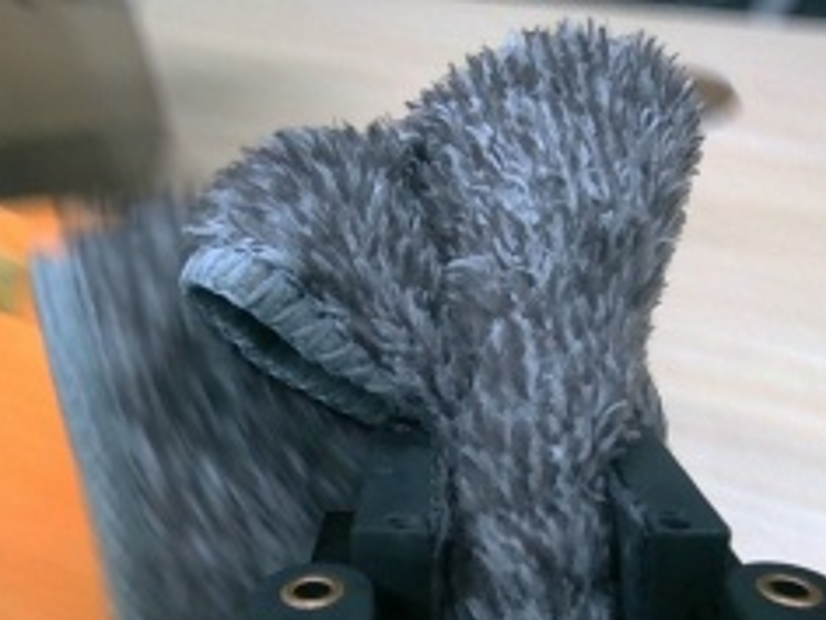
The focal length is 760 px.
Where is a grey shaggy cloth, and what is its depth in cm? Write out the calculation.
Location: (418, 260)
Edges: (72, 433), (660, 430)
Apparent span = √((660 − 72)² + (433 − 430)²) = 588 px
Actual span ≈ 7.3 cm
Distance from the camera = focal length × actual span / apparent span = 760 × 7.3 / 588 = 9.4 cm
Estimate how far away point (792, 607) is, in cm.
6.8
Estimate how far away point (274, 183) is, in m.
0.095
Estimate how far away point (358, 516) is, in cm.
7.6
